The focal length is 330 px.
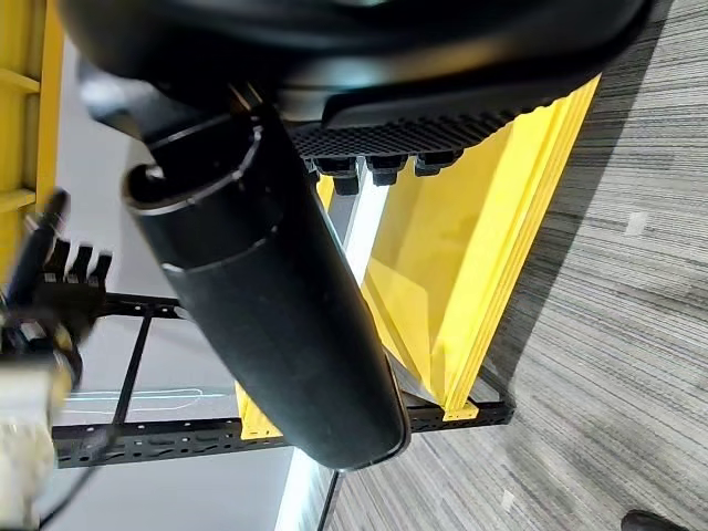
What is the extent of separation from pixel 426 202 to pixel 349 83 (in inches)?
30.20

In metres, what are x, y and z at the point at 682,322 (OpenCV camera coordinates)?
(0.503, 0.078, 0.505)

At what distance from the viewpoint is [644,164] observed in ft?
1.89

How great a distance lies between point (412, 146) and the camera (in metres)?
0.08

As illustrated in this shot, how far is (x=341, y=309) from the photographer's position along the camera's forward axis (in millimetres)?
71

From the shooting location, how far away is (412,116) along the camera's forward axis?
6.3 centimetres

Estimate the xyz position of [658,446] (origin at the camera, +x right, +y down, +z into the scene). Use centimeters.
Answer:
(47.3, 27.0, 50.6)

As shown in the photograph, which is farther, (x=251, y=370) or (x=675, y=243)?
(x=675, y=243)

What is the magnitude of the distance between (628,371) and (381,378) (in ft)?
2.21

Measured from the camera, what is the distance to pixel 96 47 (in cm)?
4.6

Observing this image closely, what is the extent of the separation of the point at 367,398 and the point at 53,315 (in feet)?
1.39

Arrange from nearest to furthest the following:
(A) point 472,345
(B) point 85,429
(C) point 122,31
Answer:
1. (C) point 122,31
2. (B) point 85,429
3. (A) point 472,345

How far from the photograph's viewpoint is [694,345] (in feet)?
1.60

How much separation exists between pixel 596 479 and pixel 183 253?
0.78 metres

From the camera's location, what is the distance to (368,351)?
0.257 ft

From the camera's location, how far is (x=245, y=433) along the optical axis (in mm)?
482

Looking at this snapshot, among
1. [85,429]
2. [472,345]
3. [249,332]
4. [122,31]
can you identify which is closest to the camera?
[122,31]

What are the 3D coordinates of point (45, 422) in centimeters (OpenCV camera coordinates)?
(-26.8, 13.1, 28.7)

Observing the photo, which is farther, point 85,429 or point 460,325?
point 460,325

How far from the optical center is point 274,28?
4.5cm

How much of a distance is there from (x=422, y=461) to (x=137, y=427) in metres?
0.78

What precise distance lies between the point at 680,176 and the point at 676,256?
0.13 metres
